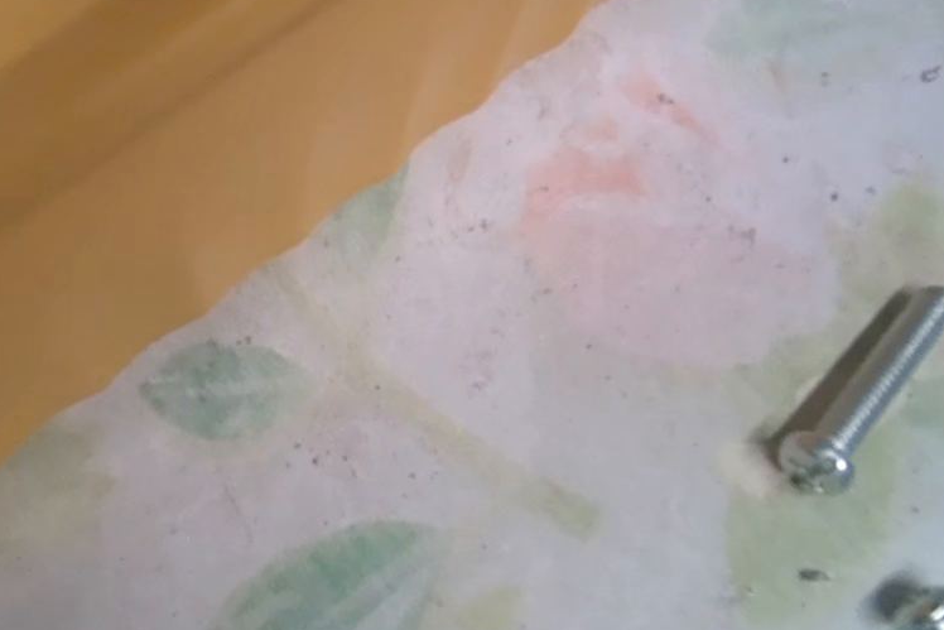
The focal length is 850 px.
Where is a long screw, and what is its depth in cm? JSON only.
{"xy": [814, 446], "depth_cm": 11.2}
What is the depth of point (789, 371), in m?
0.12
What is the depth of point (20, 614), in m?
0.11
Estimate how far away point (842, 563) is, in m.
0.11
